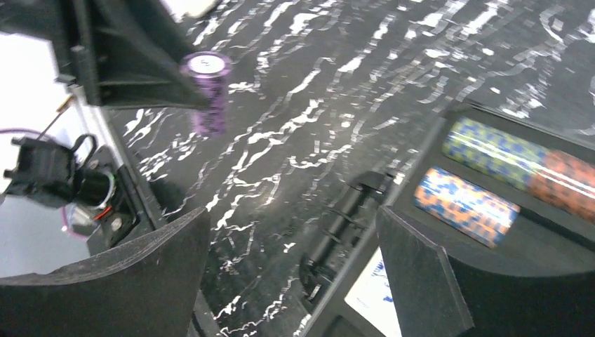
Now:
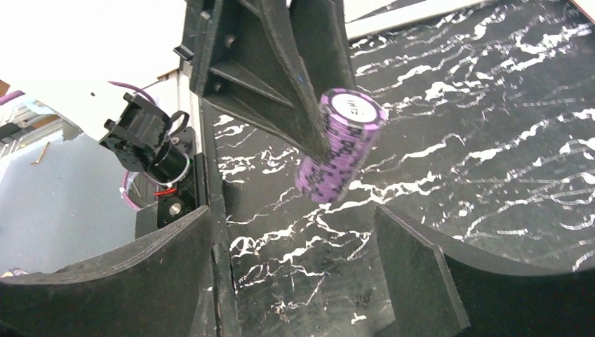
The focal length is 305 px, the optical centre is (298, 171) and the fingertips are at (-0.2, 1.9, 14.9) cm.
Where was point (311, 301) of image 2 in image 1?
[250, 250]
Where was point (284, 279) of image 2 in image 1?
[224, 241]
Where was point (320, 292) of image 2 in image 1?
[255, 239]
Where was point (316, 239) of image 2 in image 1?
[239, 197]
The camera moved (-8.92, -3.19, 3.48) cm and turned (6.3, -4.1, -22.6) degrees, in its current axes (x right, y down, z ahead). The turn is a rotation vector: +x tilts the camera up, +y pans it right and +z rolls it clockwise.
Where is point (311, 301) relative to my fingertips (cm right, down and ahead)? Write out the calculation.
Same point in image 1: (250, 250)
Lens distortion: small
Without the rotation = (250, 250) rotated by (-6.3, 4.1, 22.6) degrees = (237, 264)
Parallax in x = 237 − 311 = -74 px
Pixels from centre = 237 − 298 = -61 px
Depth = (focal length × move right − pixels from centre × move ahead) / parallax = (305 × (-8.92) − (-61) × 3.48) / (-74) = (-2720.6 − (-212.28)) / (-74) = -2508.32 / (-74) = 33.9 cm
Right of the camera = (x − centre x) × depth / focal length = (311 − 298) × 33.9 / 305 = 1.4 cm
Down from the camera = (y − centre y) × depth / focal length = (301 − 171) × 33.9 / 305 = 14.4 cm
From the fingertips = (right, down, depth) − fingertips = (1.4, 14.4, 33.9) − (-0.2, 1.9, 14.9) = (1.6, 12.5, 19.0) cm
Would closing now pinch that exact spot? no
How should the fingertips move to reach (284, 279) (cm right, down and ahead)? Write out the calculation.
Same point in image 1: (224, 241)
Lens distortion: small
Without the rotation = (224, 241) rotated by (-6.3, 4.1, 22.6) degrees = (217, 245)
Parallax in x = 217 − 284 = -67 px
Pixels from centre = 217 − 298 = -81 px
Depth = (focal length × move right − pixels from centre × move ahead) / parallax = (305 × (-8.92) − (-81) × 3.48) / (-67) = (-2720.6 − (-281.88)) / (-67) = -2438.72 / (-67) = 36.4 cm
Right of the camera = (x − centre x) × depth / focal length = (284 − 298) × 36.4 / 305 = -1.7 cm
Down from the camera = (y − centre y) × depth / focal length = (279 − 171) × 36.4 / 305 = 12.9 cm
From the fingertips = (right, down, depth) − fingertips = (-1.7, 12.9, 36.4) − (-0.2, 1.9, 14.9) = (-1.5, 11.0, 21.5) cm
Would closing now pinch that exact spot? no
